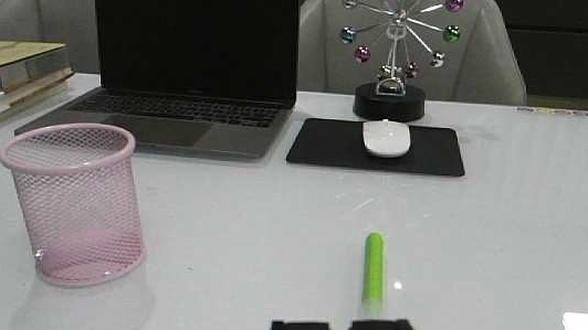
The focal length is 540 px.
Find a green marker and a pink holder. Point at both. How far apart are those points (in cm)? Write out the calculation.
Green marker: pixel (373, 289), depth ≈ 39.9 cm
Pink holder: pixel (71, 168), depth ≈ 36.6 cm
Gap in the image plane ≈ 22.2 cm
Depth gap = 39.9 - 36.6 = 3.3 cm
Distance = √(gap in the image plane² + depth gap²) = √(22.2² + 3.3²) = 22.4 cm
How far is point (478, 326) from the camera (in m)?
0.389
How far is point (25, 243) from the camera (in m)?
0.462
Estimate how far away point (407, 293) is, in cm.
42.0
